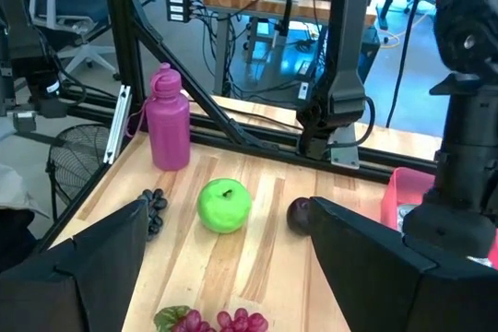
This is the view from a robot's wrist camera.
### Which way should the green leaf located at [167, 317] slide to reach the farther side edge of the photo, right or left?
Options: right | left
right

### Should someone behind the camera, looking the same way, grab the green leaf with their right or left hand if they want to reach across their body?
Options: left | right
right

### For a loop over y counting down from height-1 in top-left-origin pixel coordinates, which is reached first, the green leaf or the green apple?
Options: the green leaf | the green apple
the green leaf

